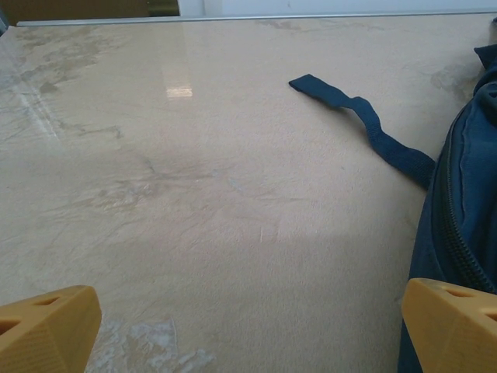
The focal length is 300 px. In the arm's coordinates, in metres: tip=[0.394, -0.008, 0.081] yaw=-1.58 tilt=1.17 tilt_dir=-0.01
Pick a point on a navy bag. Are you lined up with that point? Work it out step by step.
Navy bag: pixel (454, 252)
Going straight down, the gripper lands at: (247, 346)
Offset right in the picture: about 0.080 m
Offset up in the picture: about 0.021 m
Picture right, in the arm's axes = (cos(yaw), sin(yaw)) = (cos(-1.58), sin(-1.58)) = (-0.009, -1.000)
Picture up, in the arm's axes = (-sin(yaw), cos(yaw)) = (1.000, -0.009)
Move = offset right * picture right + offset up * picture up = 0.080 * (-0.009, -1.000) + 0.021 * (1.000, -0.009) = (0.020, -0.080) m
New position = tip + move = (0.394, -0.008) + (0.020, -0.080) = (0.414, -0.088) m
Distance to move = sqrt(0.020^2 + (-0.080)^2) = 0.082 m
Lined up (within 0.02 m)? 0.082 >= 0.02, so no
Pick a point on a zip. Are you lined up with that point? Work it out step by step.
Zip: pixel (474, 277)
Going straight down, the gripper lands at: (247, 346)
Offset right in the picture: about 0.079 m
Offset up in the picture: about 0.009 m
Picture right, in the arm's axes = (cos(yaw), sin(yaw)) = (cos(-1.58), sin(-1.58)) = (-0.009, -1.000)
Picture up, in the arm's axes = (-sin(yaw), cos(yaw)) = (1.000, -0.009)
Move = offset right * picture right + offset up * picture up = 0.079 * (-0.009, -1.000) + 0.009 * (1.000, -0.009) = (0.008, -0.079) m
New position = tip + move = (0.394, -0.008) + (0.008, -0.079) = (0.402, -0.087) m
Distance to move = sqrt(0.008^2 + (-0.079)^2) = 0.079 m
Lined up (within 0.02 m)? 0.079 >= 0.02, so no
